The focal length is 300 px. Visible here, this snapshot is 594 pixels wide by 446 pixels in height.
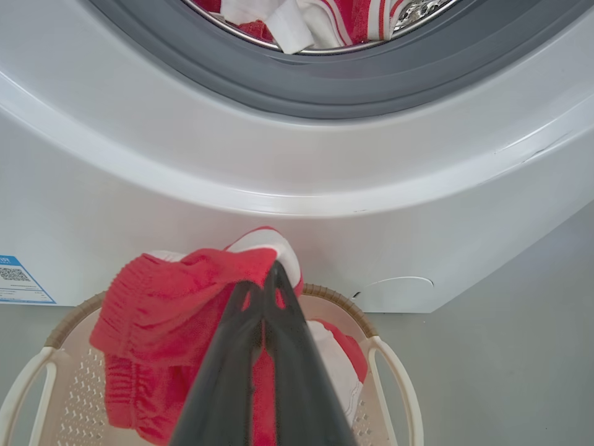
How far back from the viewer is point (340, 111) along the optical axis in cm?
18.7

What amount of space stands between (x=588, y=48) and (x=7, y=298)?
523 mm

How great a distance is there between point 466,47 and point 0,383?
1.565 ft

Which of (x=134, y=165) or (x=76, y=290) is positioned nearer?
(x=134, y=165)

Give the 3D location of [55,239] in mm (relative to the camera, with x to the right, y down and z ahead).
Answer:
(-195, 14, 223)

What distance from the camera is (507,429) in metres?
0.39

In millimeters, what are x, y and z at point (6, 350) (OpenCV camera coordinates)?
(-301, 134, 278)

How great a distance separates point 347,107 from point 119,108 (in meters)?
0.14

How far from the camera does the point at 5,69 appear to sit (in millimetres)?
134

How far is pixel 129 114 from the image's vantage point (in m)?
0.17

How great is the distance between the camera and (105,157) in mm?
176

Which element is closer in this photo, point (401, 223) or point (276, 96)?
point (276, 96)

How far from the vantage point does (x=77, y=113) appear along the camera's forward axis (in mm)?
161

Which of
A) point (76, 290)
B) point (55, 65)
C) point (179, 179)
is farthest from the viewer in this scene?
point (76, 290)

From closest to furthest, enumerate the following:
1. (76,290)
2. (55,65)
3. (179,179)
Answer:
(55,65) → (179,179) → (76,290)

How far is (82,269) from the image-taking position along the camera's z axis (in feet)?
0.86

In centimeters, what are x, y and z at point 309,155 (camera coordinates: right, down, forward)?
(0.8, -4.8, 21.3)

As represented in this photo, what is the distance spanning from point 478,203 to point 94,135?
0.29 meters

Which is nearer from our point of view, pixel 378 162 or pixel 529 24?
pixel 529 24

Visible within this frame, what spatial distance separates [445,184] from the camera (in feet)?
0.78

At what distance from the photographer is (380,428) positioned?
0.792 feet

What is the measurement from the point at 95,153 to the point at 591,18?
0.29 meters

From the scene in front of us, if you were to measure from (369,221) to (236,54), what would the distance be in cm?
16.4
